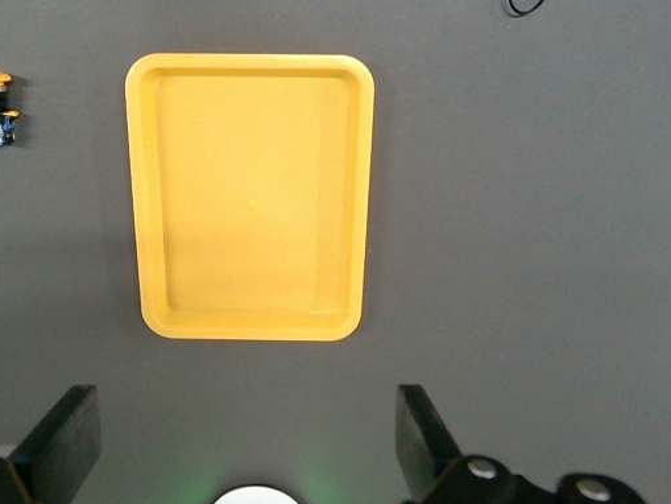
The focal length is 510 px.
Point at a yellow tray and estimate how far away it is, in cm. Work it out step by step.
Pixel: (251, 143)
Opposite edges: (249, 54), (249, 338)
Apparent span = 338 - 54 = 284 px
Real span ≈ 33.3 cm
Depth = focal length × real span / apparent span = 510 × 33.3 / 284 = 59.8 cm
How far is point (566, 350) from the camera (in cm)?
65.0
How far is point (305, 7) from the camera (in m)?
0.545
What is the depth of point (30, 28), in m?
0.559
